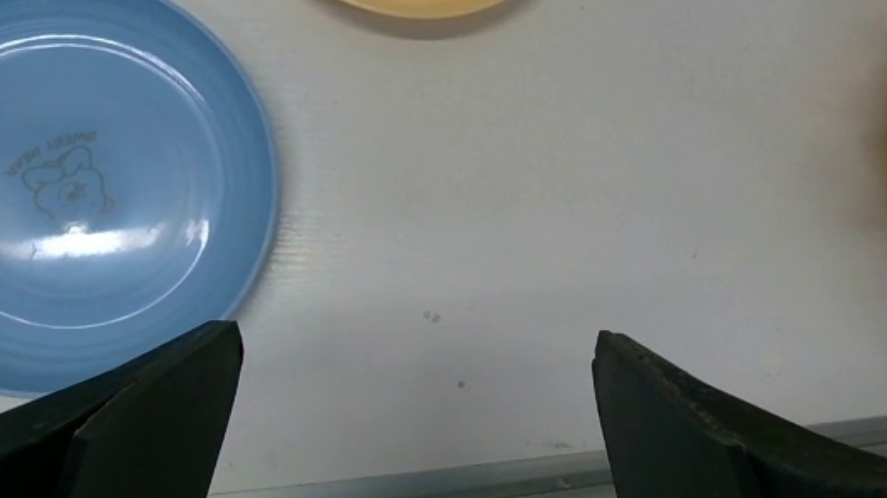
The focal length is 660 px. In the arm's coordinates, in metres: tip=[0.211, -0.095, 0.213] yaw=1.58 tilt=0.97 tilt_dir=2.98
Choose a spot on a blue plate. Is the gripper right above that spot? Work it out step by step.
Blue plate: pixel (91, 173)
Going straight down, the gripper lands at: (338, 326)
Offset right in the image ≈ -0.121 m
Offset up in the image ≈ 0.074 m
Image right, in the arm's axes = (cos(yaw), sin(yaw)) = (cos(1.58), sin(1.58)) = (-0.009, 1.000)
Image up, in the arm's axes = (-sin(yaw), cos(yaw)) = (-1.000, -0.009)
Move = offset right · image right + offset up · image up = -0.121 · (-0.009, 1.000) + 0.074 · (-1.000, -0.009) = (-0.073, -0.122) m
Target = tip + move = (0.211, -0.095) + (-0.073, -0.122) = (0.138, -0.217) m
Distance to move = √((-0.073)² + (-0.122)²) = 0.142 m
Lined up (within 0.02 m)? 0.142 ≥ 0.02, so no
